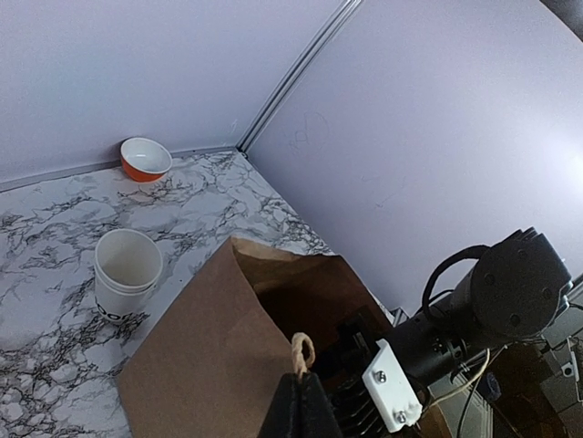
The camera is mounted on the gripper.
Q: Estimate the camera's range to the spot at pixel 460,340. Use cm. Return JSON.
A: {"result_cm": 19.3}
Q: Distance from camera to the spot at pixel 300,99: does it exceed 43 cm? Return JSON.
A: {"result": true}
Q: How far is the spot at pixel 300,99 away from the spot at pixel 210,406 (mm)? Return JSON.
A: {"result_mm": 865}
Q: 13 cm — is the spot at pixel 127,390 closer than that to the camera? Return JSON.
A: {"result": false}
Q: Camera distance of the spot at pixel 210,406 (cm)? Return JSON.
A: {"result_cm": 18.6}
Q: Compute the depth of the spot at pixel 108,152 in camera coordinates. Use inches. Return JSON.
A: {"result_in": 22.3}
